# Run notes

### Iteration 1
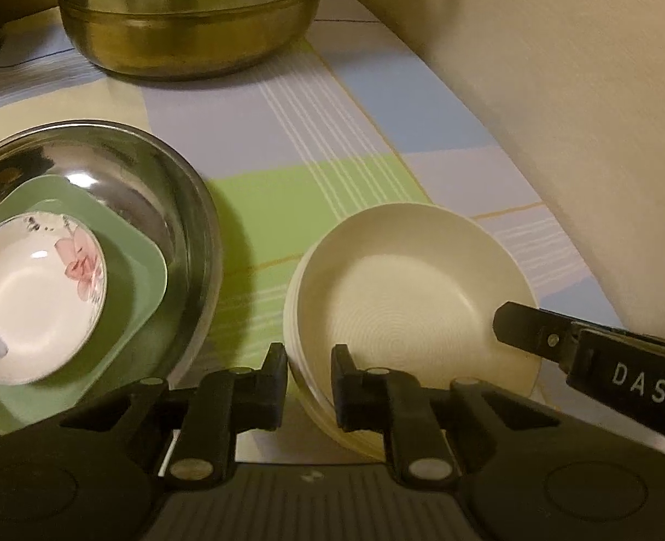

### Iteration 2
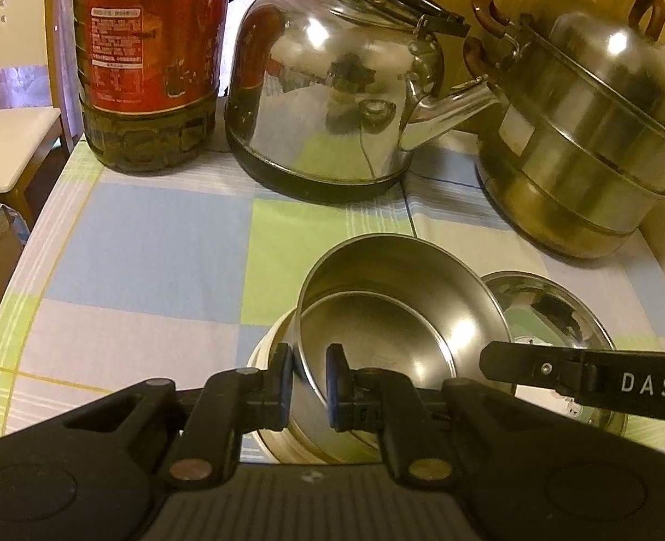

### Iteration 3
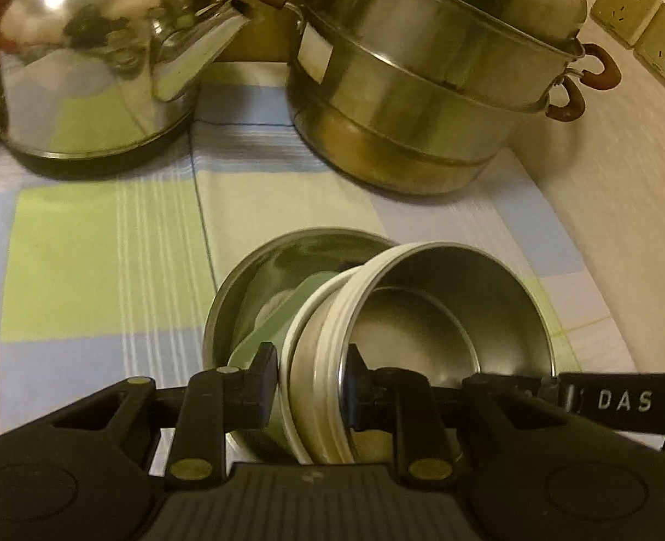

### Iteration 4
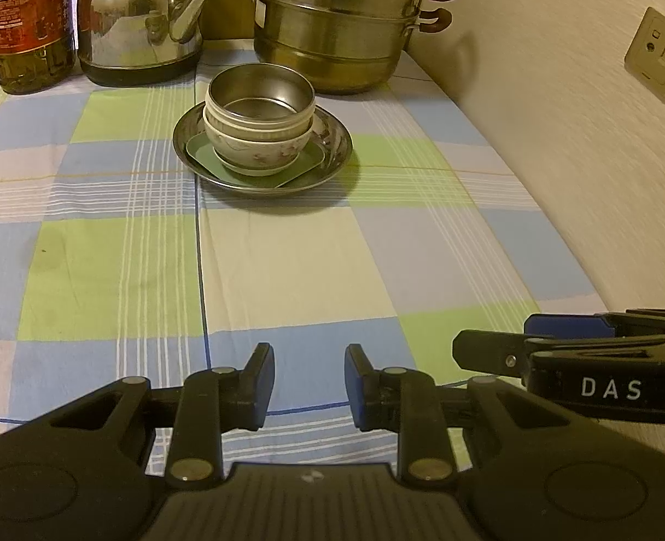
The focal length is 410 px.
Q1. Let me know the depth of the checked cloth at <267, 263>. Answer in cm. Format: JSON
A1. {"answer_cm": 39.0}

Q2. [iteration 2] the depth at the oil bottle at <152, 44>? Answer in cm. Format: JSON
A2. {"answer_cm": 28.5}

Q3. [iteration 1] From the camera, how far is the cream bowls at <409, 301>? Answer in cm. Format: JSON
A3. {"answer_cm": 19.6}

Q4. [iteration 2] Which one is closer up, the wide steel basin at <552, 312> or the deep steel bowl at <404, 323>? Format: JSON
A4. {"answer": "deep steel bowl"}

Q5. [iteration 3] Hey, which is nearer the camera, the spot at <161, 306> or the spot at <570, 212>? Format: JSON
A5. {"answer": "spot at <161, 306>"}

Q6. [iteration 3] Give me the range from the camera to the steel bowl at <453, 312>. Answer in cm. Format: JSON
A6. {"answer_cm": 19.1}

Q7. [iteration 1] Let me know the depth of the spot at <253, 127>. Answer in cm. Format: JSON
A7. {"answer_cm": 29.5}

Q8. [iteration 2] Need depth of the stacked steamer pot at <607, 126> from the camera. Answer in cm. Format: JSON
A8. {"answer_cm": 32.5}

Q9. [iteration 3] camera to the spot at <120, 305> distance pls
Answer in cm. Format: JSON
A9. {"answer_cm": 27.7}

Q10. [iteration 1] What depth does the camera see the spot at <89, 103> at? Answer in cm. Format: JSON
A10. {"answer_cm": 27.6}

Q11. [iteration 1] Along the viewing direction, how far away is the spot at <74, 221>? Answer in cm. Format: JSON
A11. {"answer_cm": 19.8}

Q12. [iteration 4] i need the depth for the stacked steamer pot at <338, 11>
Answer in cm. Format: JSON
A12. {"answer_cm": 50.0}

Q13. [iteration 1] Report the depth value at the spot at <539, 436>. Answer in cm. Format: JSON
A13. {"answer_cm": 6.7}

